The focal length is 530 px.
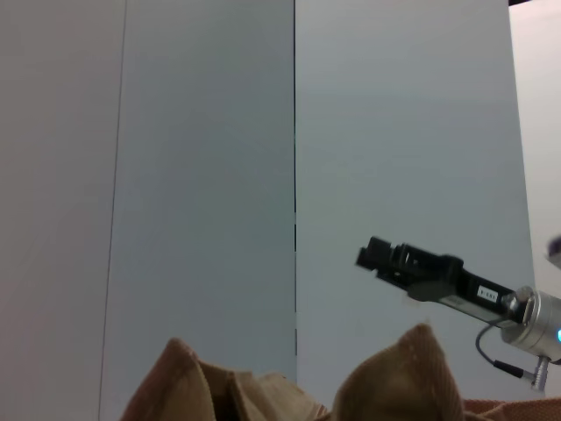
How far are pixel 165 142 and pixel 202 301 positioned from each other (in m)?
0.234

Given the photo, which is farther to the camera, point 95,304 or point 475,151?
point 475,151

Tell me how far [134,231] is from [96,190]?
0.247 ft

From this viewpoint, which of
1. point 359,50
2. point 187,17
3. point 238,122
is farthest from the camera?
point 359,50

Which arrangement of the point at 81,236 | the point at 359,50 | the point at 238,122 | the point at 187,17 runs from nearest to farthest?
the point at 81,236
the point at 187,17
the point at 238,122
the point at 359,50

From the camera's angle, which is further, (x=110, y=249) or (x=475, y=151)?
(x=475, y=151)

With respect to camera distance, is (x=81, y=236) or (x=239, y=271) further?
(x=239, y=271)

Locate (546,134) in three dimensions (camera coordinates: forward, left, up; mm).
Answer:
(2431, -1225, 353)

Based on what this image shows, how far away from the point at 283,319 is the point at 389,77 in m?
0.496

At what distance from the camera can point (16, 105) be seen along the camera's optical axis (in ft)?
1.806

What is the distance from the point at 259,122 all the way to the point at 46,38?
447 mm

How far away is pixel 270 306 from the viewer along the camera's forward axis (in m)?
0.925

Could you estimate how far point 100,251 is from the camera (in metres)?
0.628

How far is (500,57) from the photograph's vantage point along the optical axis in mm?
993

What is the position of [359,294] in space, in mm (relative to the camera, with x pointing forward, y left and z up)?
(951, -151, -145)

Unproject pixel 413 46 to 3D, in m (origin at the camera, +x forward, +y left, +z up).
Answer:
(1.023, -0.263, 0.317)

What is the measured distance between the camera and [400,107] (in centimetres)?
100.5

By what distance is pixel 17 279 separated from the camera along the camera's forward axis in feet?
1.770

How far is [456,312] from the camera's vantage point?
91.5 cm

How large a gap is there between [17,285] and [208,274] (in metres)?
0.302

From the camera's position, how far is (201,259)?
78.7cm

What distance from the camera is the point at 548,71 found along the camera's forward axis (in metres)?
2.499

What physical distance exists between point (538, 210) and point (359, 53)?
1.682 metres
